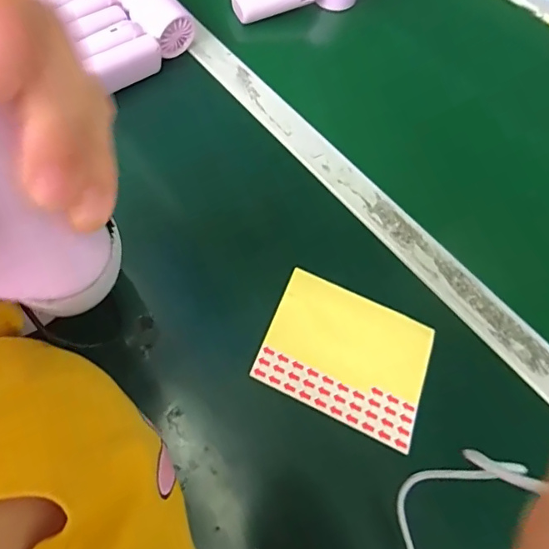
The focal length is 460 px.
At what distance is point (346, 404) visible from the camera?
0.367 m

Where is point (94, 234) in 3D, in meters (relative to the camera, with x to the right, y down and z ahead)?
(-0.046, -0.010, 0.114)

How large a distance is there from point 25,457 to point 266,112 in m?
0.387

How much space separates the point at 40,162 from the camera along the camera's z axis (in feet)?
0.295

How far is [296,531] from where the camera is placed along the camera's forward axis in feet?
1.778

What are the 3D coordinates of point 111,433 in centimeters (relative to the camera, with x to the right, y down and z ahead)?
(-8.7, 8.2, 24.8)

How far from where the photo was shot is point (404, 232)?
0.441 metres

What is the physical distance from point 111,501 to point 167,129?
412 mm

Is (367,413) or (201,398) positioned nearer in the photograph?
(367,413)

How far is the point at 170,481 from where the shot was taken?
0.276 meters

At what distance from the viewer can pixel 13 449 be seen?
0.661 ft

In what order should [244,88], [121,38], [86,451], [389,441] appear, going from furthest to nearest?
[244,88]
[121,38]
[389,441]
[86,451]

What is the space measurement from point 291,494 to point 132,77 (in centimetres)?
49.1

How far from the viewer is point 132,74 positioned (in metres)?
0.443

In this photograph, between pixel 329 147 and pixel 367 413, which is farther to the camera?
pixel 329 147

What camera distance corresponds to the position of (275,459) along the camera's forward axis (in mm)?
588

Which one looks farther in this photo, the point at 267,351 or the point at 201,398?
the point at 201,398

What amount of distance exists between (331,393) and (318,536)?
246 millimetres

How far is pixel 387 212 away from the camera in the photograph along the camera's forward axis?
449 millimetres

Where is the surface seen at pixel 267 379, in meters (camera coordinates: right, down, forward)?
(-0.008, 0.076, 0.364)

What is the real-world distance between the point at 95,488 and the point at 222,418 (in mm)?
397

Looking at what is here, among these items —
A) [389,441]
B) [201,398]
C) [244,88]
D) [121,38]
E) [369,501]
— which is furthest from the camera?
[201,398]

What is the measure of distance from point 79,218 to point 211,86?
0.437 m
